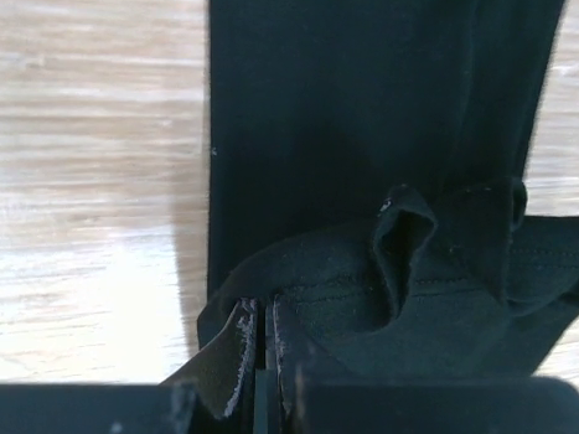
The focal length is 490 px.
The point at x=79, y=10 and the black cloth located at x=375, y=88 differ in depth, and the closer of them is the point at x=79, y=10.
